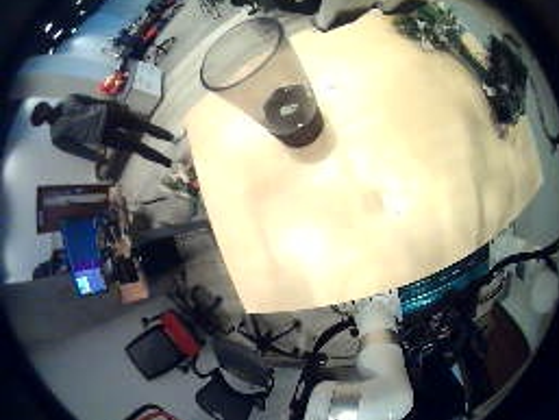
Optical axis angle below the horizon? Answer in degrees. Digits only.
67

